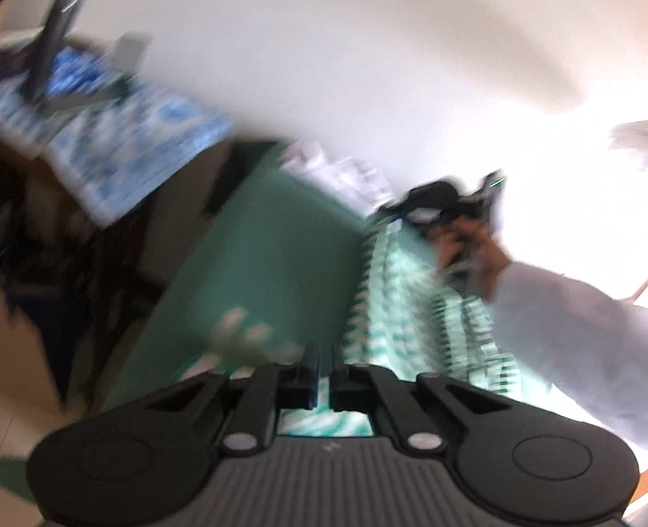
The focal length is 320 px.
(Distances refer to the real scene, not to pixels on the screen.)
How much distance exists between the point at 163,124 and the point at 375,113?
500 mm

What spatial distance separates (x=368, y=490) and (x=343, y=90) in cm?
80.0

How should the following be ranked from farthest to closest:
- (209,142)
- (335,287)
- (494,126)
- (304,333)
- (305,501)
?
1. (494,126)
2. (209,142)
3. (335,287)
4. (304,333)
5. (305,501)

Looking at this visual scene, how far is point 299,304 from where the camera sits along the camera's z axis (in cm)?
33.1

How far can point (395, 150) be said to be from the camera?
2.558 ft

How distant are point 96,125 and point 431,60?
727 millimetres

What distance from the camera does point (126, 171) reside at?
1.092 feet

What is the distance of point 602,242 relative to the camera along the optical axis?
2.848 ft

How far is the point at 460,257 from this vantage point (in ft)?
1.128

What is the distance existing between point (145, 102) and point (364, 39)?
0.511 meters

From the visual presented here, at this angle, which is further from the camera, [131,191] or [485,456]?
[131,191]

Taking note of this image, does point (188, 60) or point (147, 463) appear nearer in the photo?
point (147, 463)

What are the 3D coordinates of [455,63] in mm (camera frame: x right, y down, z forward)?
(323, -507, 627)

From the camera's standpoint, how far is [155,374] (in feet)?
0.616

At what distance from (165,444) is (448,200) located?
401 millimetres

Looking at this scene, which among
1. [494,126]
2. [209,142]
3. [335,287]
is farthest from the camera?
[494,126]

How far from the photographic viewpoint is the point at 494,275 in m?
0.315

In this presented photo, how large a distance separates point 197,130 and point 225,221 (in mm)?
307

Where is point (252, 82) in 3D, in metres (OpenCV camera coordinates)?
(-0.180, -0.452, 0.681)

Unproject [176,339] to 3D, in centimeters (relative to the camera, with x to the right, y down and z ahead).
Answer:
(-11.4, 5.6, 21.9)

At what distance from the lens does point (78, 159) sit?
0.289m

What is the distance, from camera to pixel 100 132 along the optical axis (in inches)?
13.82

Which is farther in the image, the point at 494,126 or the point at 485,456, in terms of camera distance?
the point at 494,126
